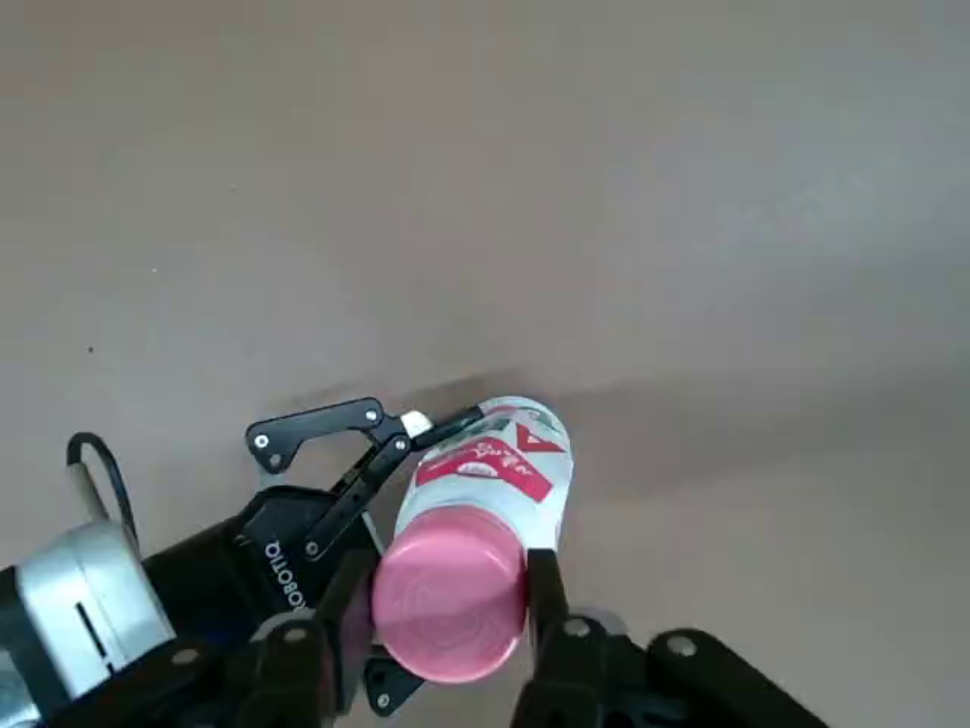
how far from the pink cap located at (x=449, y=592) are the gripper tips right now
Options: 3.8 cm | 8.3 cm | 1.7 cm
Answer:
1.7 cm
